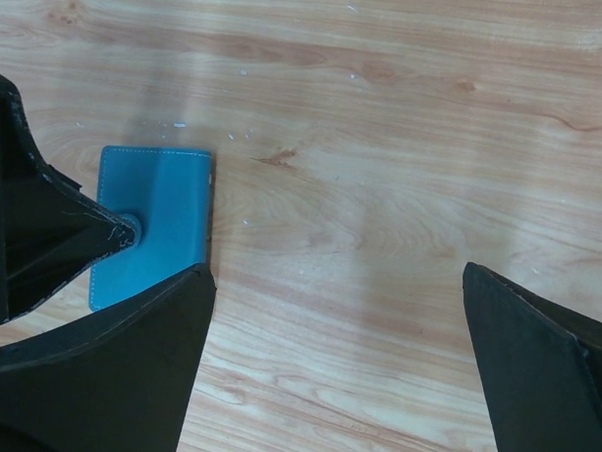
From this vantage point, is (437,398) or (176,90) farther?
(176,90)

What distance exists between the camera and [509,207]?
21.0 cm

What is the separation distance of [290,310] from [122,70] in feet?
0.645

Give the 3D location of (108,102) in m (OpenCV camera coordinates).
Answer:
(-0.130, -0.083, 0.296)

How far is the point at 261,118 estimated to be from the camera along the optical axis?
258mm

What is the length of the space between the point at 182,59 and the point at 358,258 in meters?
0.171

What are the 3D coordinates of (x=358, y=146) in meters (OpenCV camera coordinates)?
(0.033, -0.045, 0.238)

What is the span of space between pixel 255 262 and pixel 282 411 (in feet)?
0.291

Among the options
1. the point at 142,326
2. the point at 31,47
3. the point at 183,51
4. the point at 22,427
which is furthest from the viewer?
the point at 31,47

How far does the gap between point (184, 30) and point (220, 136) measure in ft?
0.246

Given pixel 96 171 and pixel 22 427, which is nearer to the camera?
pixel 22 427

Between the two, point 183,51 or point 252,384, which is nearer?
point 252,384

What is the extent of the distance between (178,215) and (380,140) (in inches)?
4.95

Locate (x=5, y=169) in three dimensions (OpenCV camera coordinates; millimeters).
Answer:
(-106, -20, 160)

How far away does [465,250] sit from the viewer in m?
0.217

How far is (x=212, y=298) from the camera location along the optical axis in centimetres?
15.4

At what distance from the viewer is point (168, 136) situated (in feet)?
0.917

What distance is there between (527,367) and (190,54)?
0.262 metres

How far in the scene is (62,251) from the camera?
205 mm

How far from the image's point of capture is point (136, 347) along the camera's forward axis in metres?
0.097

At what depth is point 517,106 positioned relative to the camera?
0.210 metres

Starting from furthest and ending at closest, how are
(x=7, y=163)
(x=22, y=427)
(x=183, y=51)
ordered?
(x=183, y=51) > (x=7, y=163) > (x=22, y=427)

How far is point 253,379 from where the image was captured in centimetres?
25.6
